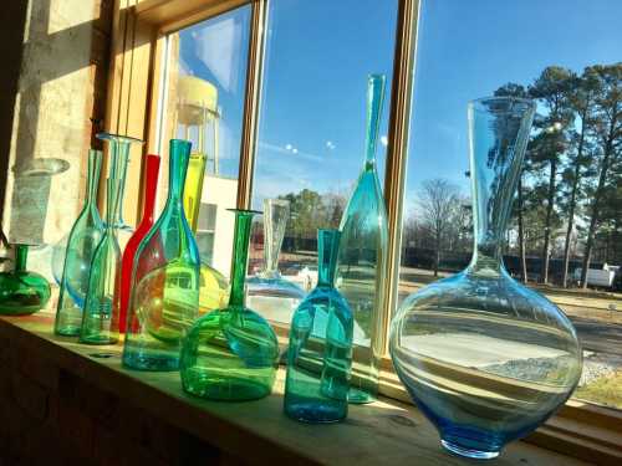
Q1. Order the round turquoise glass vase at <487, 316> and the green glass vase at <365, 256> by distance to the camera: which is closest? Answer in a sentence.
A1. In this photo, of the round turquoise glass vase at <487, 316> and the green glass vase at <365, 256>, the one closer to the camera is the round turquoise glass vase.

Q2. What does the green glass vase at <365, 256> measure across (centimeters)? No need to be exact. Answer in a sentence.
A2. The width of the green glass vase at <365, 256> is 6 cm.

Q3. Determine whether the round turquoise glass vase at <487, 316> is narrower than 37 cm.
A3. yep

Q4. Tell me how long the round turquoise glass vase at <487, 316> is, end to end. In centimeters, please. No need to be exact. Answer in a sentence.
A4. The actual length of the round turquoise glass vase at <487, 316> is close to 37 cm.

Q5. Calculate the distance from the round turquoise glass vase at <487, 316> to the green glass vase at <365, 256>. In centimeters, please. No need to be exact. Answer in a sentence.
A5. In the real scene, the round turquoise glass vase at <487, 316> and the green glass vase at <365, 256> are separated by 24 cm, point to point.

